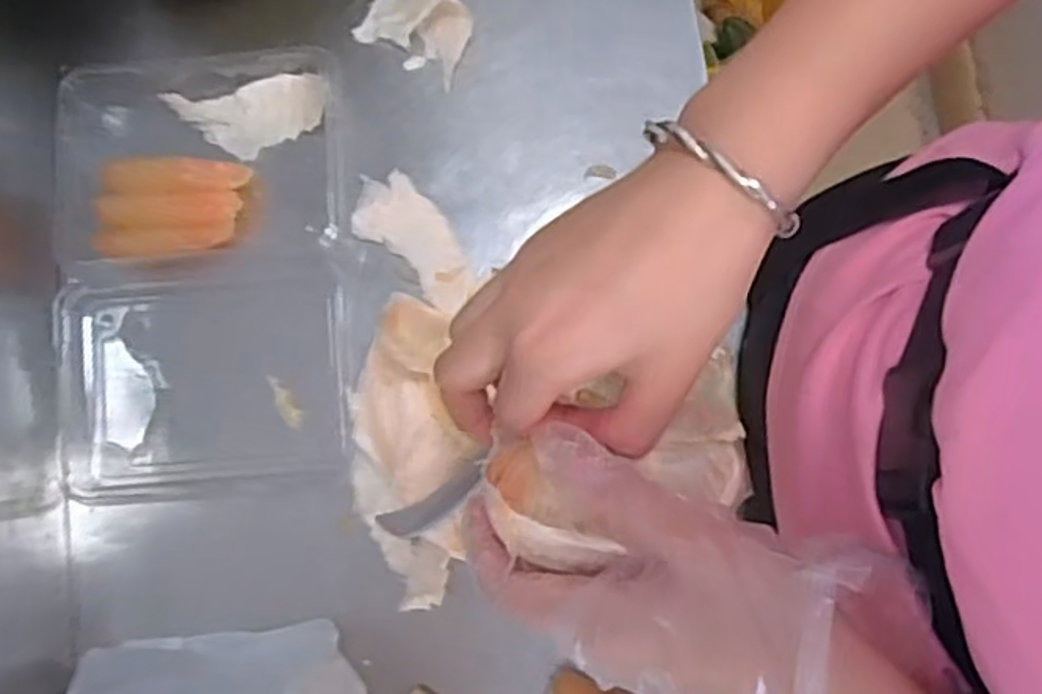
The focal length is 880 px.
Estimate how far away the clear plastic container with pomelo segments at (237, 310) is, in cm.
52.9
